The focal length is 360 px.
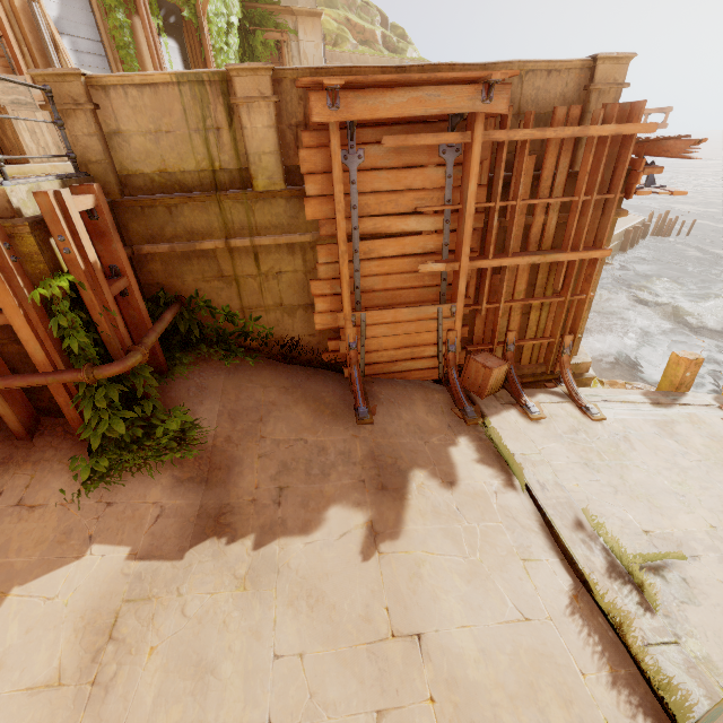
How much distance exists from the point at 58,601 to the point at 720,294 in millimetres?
27467

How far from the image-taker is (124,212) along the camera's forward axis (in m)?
5.40

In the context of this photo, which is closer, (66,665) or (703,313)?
(66,665)

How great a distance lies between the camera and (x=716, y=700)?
3.14 metres

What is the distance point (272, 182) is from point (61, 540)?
5.22m

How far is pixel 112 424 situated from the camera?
4.50 m

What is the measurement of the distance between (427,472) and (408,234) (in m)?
3.87

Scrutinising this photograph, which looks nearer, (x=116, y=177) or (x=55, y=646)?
(x=55, y=646)

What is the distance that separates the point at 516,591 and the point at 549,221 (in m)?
5.65

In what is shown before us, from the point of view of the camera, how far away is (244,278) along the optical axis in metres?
6.12

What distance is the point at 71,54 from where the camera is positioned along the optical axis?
28.5 feet

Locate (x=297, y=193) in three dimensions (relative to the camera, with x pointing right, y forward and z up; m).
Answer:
(-0.98, 5.57, 2.59)

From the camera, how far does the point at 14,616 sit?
3312 millimetres

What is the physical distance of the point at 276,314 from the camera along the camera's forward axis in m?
6.52

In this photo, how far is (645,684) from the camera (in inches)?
128

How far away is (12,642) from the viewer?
317 cm

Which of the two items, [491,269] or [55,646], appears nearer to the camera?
[55,646]

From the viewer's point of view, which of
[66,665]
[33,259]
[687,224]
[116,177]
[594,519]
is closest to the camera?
[66,665]

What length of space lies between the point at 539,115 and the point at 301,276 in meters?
4.50

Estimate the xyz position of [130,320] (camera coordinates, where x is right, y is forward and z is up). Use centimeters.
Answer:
(-328, 513, 59)

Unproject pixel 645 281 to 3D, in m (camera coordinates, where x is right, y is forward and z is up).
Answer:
(16.16, 20.56, 4.53)

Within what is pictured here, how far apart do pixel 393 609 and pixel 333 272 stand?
15.7 ft

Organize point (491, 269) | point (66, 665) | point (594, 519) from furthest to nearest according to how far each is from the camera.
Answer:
point (491, 269)
point (594, 519)
point (66, 665)
